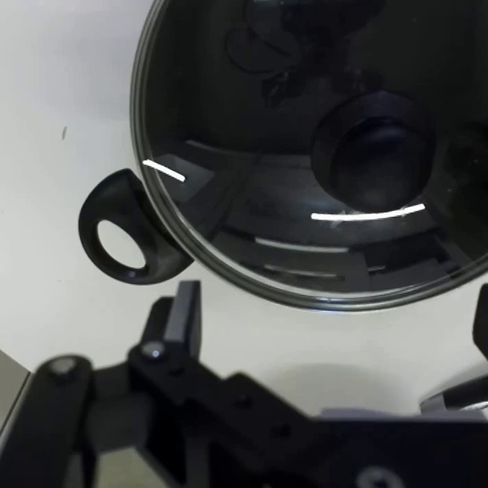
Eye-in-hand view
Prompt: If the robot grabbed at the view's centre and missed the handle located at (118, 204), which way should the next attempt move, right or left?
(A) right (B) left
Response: B

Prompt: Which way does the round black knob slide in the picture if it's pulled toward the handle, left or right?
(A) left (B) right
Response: A

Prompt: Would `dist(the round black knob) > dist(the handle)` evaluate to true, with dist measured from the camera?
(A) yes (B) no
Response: B

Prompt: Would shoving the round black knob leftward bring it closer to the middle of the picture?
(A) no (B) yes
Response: B

